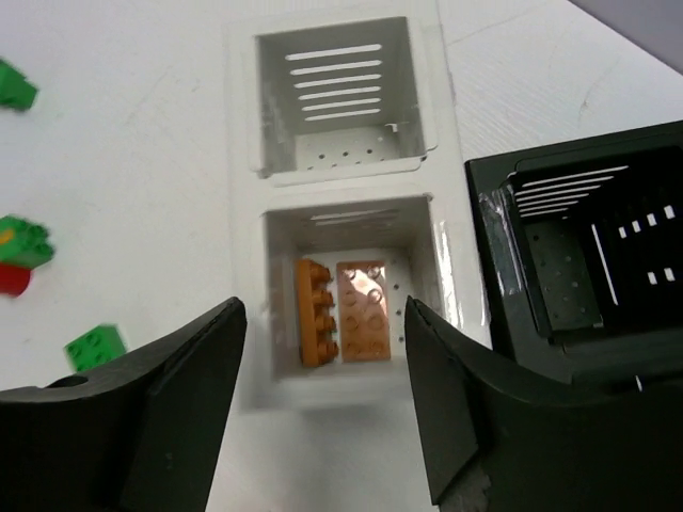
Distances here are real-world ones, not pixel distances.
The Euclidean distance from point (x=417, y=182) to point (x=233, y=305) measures 9.8 cm.
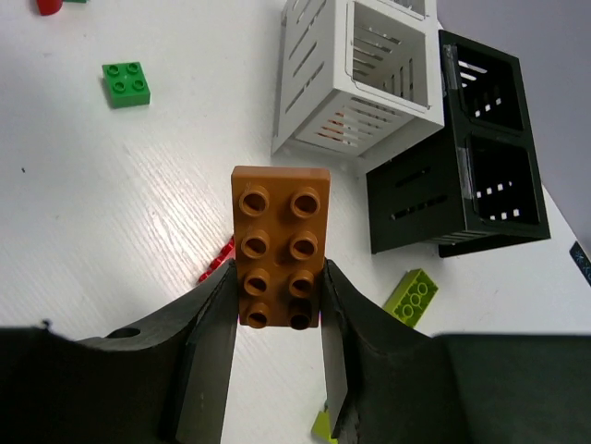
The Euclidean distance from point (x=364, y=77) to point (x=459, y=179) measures 15.6 cm.
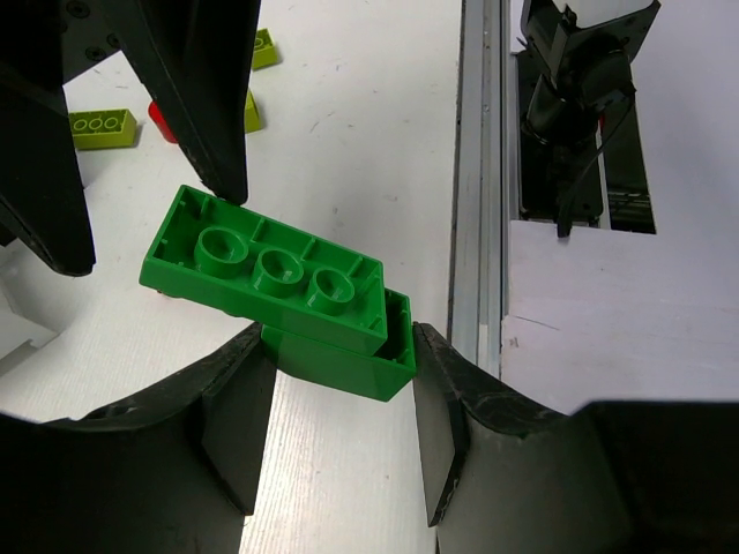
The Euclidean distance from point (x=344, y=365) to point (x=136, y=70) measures 9.4 cm.
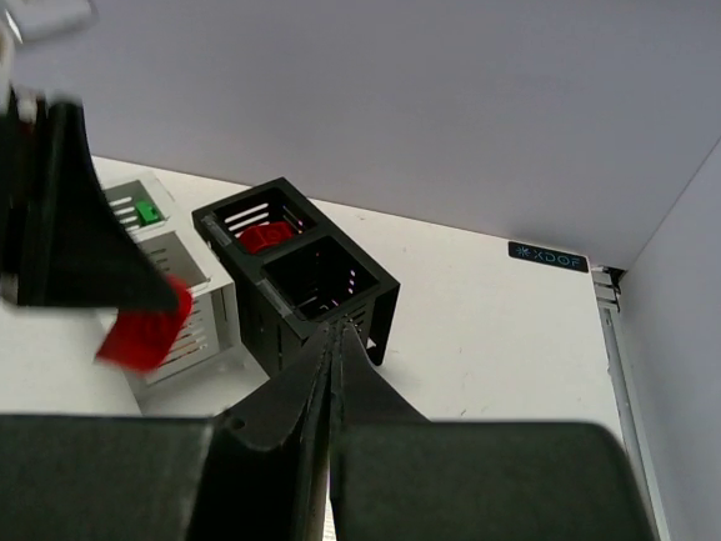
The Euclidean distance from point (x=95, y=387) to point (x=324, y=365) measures 45.6 cm.
